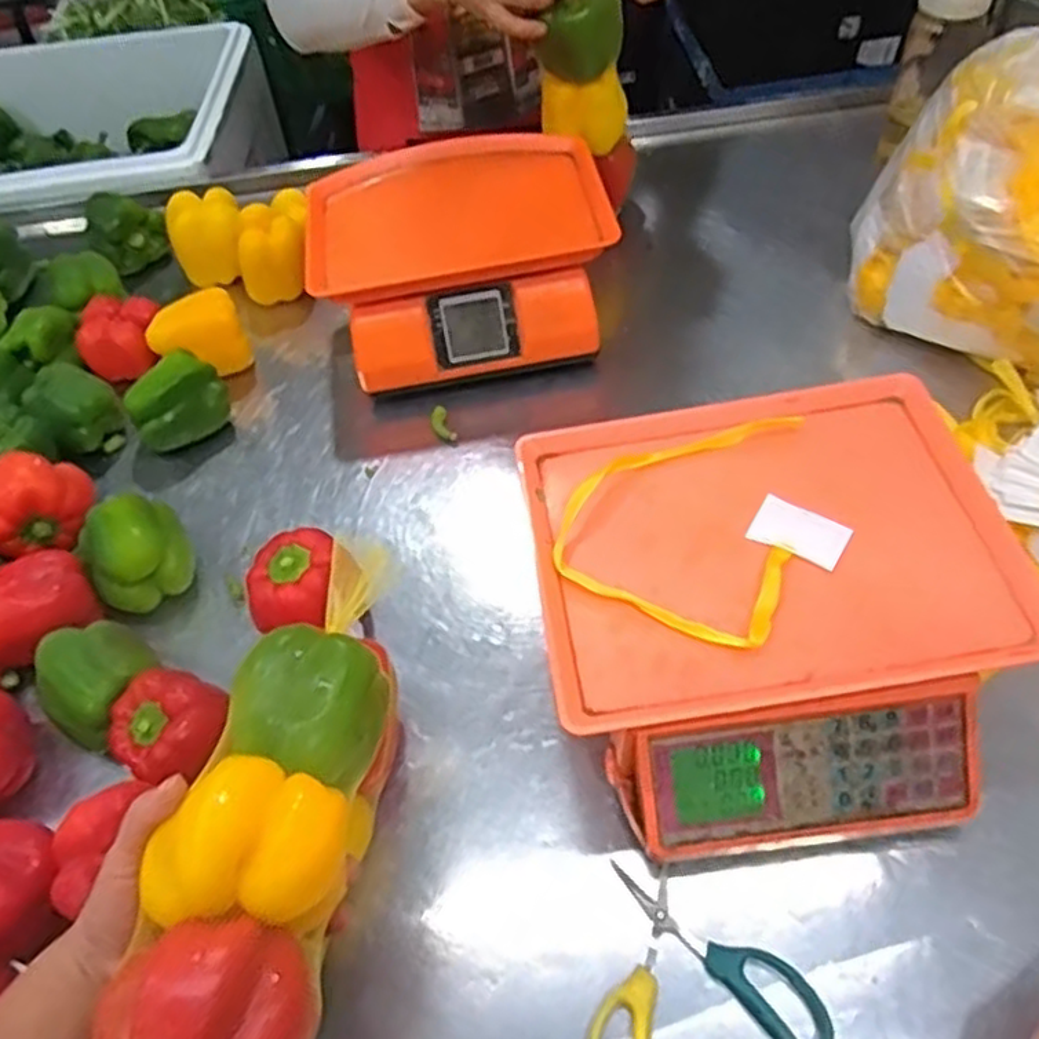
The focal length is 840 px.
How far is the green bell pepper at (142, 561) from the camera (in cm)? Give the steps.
Edge pixels: (106, 497), (164, 602)
Real size ≈ 9.9 cm
Size in pixels = √((164 - 106)² + (602 - 497)²) = 120 px
Depth = focal length · real size / size in pixels = 840 · 9.9 / 120 = 69.3 cm
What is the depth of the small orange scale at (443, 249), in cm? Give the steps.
Edge pixels: (304, 237), (622, 237)
Real size ≈ 32.1 cm
Size in pixels = 622 - 304 = 318 px
Depth = focal length · real size / size in pixels = 840 · 32.1 / 318 = 84.8 cm
